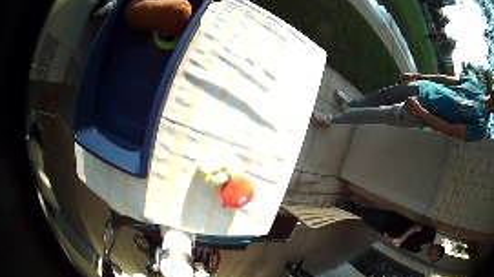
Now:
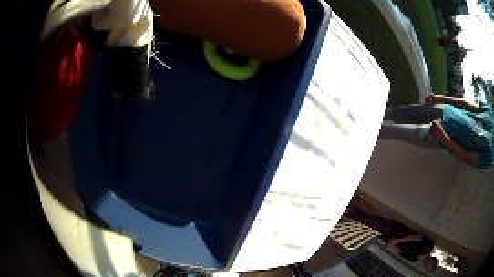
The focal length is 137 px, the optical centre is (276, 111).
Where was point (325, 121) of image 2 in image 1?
[238, 76]
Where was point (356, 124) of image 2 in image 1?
[276, 82]
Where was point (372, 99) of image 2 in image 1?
[296, 61]
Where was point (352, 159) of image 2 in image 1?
[281, 115]
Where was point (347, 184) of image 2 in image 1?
[283, 143]
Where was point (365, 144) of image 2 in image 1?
[297, 104]
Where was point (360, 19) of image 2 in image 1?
[330, 14]
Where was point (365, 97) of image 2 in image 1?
[287, 61]
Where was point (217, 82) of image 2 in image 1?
[159, 53]
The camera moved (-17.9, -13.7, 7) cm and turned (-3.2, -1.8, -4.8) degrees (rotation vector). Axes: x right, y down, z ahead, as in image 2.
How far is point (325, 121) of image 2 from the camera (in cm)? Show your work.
Same point in image 1: (238, 76)
Lens distortion: small
Corrected for the turn = (238, 76) rotated by (3.2, 1.8, 4.8) degrees = (245, 65)
Parallax in x = 245 - 325 = -80 px
Pixels from centre = 245 - 276 = -31 px
Depth = (focal length · move right - pixels from centre · move ahead) / parallax = (137 · (-17.9) - (-31) · 7) / (-80) = (-2452.3 - (-217)) / (-80) = -2235.3 / (-80) = 27.9 cm
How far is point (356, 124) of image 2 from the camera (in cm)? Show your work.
Same point in image 1: (276, 82)
Lens distortion: too large to triangulate
Depth by eye ≈ 31.9 cm
